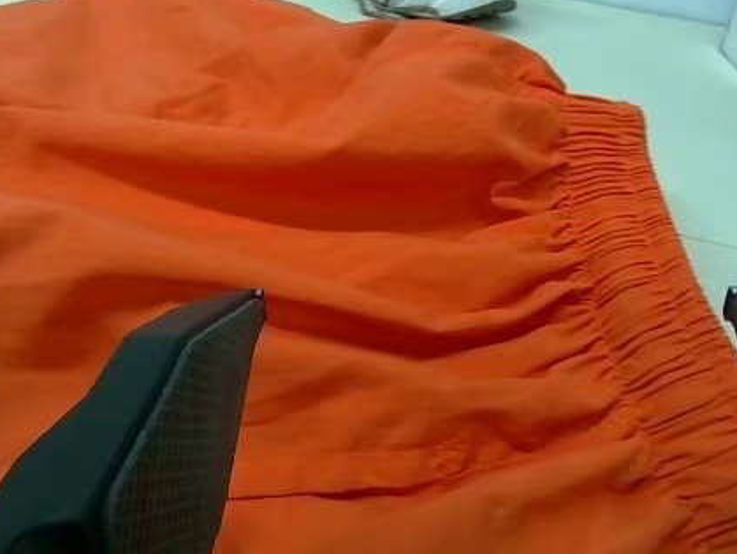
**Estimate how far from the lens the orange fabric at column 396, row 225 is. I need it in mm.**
Roughly 222 mm

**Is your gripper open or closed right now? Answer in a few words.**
It's open

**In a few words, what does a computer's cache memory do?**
Stores frequently used data for quick access

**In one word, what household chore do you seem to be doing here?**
Laundry

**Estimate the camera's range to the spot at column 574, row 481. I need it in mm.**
Roughly 147 mm

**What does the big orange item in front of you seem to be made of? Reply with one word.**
Fabric

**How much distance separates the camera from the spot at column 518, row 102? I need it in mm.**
Roughly 233 mm

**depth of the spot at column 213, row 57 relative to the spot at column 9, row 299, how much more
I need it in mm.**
Roughly 109 mm

